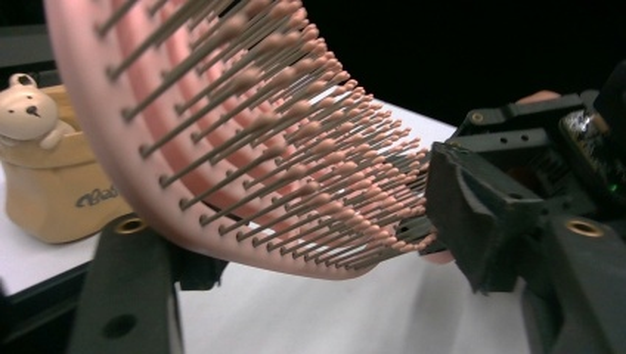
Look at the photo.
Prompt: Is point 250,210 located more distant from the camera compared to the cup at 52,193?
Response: no

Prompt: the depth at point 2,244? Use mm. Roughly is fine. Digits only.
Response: 203

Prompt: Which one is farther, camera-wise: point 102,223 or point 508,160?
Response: point 102,223

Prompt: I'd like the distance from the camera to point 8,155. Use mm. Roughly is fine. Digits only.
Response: 170

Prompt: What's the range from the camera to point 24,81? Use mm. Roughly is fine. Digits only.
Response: 162

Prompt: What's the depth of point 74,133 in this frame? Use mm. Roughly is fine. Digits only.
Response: 180

